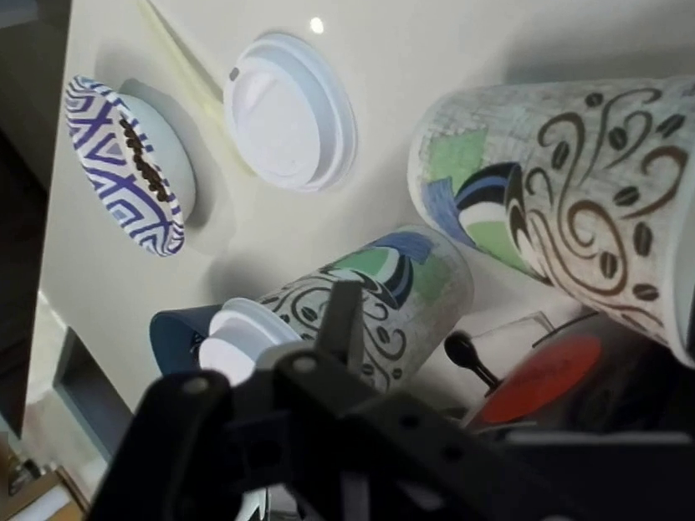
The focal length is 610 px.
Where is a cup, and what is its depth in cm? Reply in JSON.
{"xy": [621, 183], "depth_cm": 15.9}
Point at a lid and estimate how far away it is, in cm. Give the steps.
Pixel: (290, 122)
Opposite edges: (251, 44), (325, 187)
Apparent size = √((325 - 251)² + (187 - 44)²) = 161 px
Real size ≈ 8.9 cm
Depth = focal length · real size / apparent size = 610 · 8.9 / 161 = 33.7 cm
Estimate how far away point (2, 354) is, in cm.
351.4
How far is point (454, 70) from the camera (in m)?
0.28
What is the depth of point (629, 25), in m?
0.22
